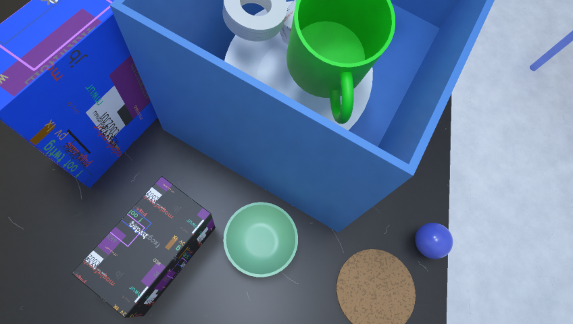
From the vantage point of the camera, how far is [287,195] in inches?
17.94

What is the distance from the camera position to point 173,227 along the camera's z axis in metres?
0.378

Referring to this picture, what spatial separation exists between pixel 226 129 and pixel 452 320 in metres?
1.054

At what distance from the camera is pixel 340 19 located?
1.259ft

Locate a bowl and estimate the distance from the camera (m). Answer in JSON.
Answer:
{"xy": [260, 239], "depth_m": 0.456}

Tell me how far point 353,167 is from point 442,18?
0.408 metres

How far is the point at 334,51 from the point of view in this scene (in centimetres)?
38.8

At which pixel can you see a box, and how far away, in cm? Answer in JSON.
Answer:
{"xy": [146, 250], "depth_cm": 36.7}

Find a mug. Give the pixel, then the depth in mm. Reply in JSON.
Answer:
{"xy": [338, 42], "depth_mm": 390}

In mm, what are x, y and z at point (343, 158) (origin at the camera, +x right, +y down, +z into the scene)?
(45, -3, 302)

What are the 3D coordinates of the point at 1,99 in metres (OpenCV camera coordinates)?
(-0.213, -0.047, 0.285)

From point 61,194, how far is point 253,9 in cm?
35.0

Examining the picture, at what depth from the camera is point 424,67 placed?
514mm

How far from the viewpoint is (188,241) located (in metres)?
0.376

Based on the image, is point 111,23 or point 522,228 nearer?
point 111,23

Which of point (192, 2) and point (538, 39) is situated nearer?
point (192, 2)

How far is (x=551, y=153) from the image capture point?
4.510 ft

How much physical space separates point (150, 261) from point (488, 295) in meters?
1.139

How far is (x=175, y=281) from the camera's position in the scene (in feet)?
1.420

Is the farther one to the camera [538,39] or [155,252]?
[538,39]
